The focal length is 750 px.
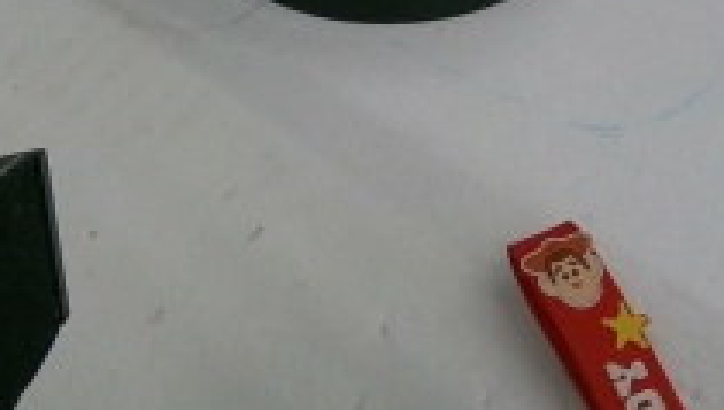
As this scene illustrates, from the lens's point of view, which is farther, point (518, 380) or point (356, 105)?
point (356, 105)

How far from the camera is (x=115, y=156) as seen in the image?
0.212 m

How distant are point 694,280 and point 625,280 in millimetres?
16

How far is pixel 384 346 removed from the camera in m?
0.179

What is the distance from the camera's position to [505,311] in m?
0.182

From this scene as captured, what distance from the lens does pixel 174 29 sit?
23.7 centimetres

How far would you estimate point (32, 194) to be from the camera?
86 millimetres

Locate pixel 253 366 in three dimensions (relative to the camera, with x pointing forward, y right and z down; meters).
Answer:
(0.178, -0.026, 0.038)

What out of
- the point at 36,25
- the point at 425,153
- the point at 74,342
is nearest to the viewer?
the point at 74,342

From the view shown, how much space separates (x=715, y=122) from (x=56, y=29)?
0.204 m

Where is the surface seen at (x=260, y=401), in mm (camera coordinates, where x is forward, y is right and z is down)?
(173, -23, 44)

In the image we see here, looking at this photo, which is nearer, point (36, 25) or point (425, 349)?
point (425, 349)

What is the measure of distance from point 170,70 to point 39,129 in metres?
0.043

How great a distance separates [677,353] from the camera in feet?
0.573

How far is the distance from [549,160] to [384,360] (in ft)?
0.234

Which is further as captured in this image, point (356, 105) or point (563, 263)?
point (356, 105)

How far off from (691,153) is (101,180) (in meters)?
0.161

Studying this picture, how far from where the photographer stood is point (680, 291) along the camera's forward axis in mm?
183

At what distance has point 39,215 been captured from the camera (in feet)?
0.285

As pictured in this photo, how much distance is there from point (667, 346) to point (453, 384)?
50 millimetres

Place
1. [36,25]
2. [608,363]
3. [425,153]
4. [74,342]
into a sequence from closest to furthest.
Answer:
[608,363]
[74,342]
[425,153]
[36,25]

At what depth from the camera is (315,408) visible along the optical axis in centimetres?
17.2

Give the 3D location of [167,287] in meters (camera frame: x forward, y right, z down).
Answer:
(0.190, -0.049, 0.021)
